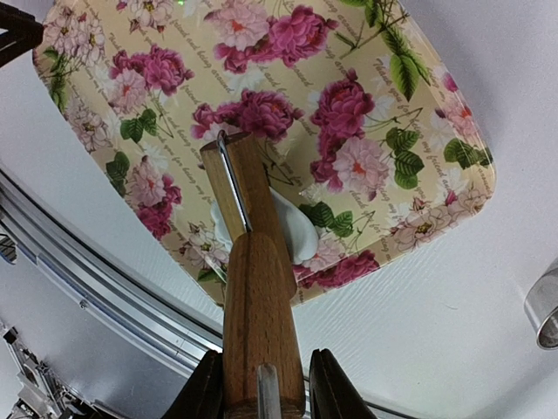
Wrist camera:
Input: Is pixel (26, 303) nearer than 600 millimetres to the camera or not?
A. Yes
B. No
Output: A
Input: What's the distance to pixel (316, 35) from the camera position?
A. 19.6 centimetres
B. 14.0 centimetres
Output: B
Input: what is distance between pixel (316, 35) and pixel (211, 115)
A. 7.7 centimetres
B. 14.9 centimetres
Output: A
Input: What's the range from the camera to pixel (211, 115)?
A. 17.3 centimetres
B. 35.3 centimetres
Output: A
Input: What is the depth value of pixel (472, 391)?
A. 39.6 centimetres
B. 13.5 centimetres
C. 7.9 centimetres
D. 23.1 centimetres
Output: D
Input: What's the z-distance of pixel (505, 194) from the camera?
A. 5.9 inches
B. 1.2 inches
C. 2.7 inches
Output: A
